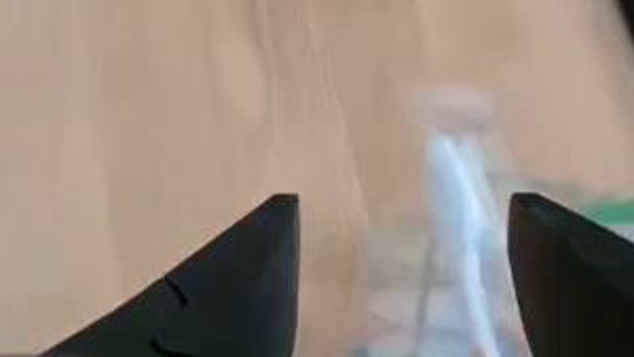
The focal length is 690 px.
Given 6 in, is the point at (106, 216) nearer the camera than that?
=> no
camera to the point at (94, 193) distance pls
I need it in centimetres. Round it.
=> I'd estimate 24 cm.
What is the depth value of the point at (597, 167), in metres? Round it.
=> 0.30 m, roughly.
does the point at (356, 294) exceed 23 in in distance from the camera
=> no
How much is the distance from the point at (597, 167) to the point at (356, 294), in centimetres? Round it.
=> Somewhere around 13 cm.
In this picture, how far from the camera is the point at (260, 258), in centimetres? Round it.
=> Close to 8 cm.
